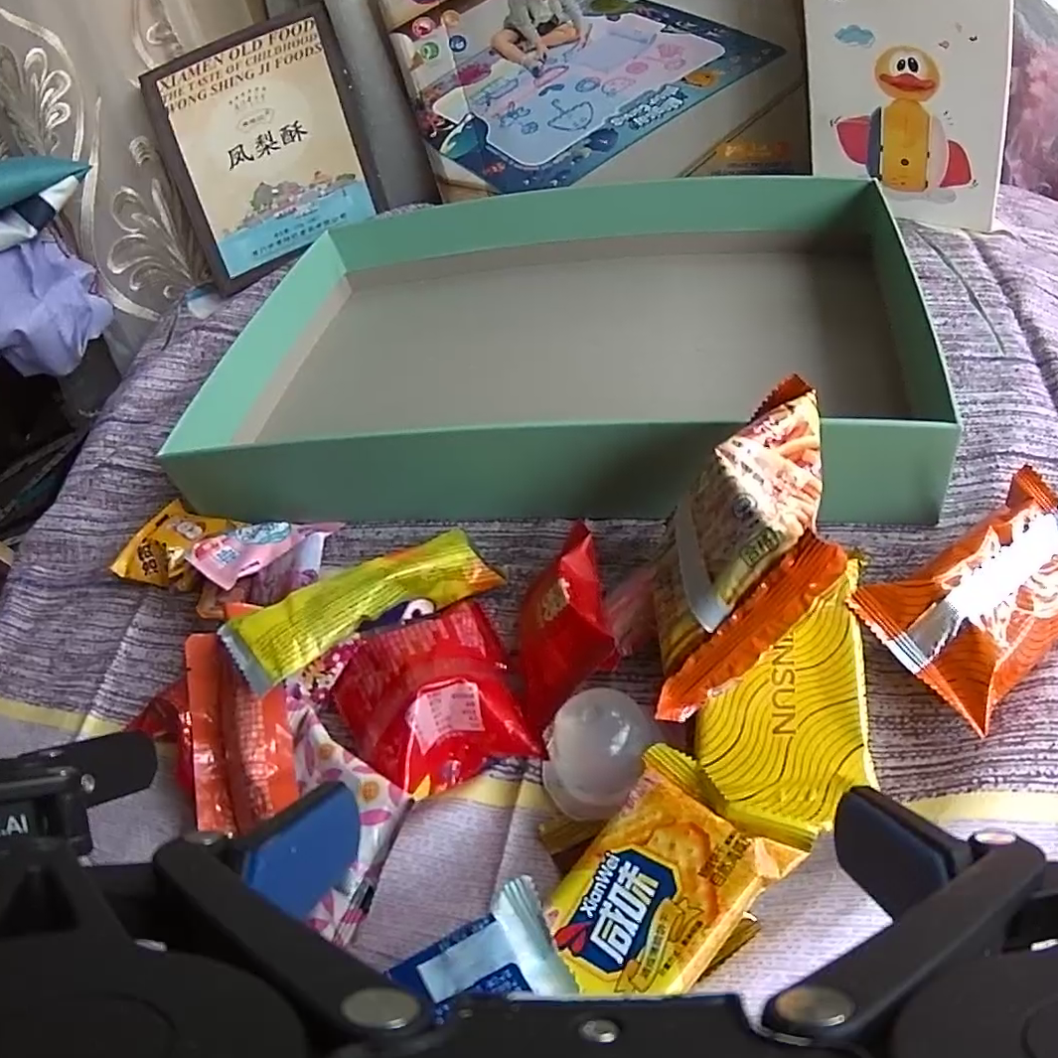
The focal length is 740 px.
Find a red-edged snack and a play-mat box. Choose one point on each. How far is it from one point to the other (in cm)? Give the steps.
Red-edged snack: at (425, 703), depth ≈ 25.3 cm
Play-mat box: at (684, 72), depth ≈ 44.5 cm
Offset across the image ≈ 45.6 cm
Depth offset = 44.5 − 25.3 = 19.2 cm
Distance = √(offset across the image² + depth offset²) = √(45.6² + 19.2²) = 49.5 cm
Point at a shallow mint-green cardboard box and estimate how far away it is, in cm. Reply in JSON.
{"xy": [541, 354], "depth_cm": 40.2}
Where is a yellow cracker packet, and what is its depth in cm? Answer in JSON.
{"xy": [663, 887], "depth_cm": 20.4}
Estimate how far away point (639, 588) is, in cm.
27.7
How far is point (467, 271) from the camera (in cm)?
47.5
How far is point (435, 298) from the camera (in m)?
0.464
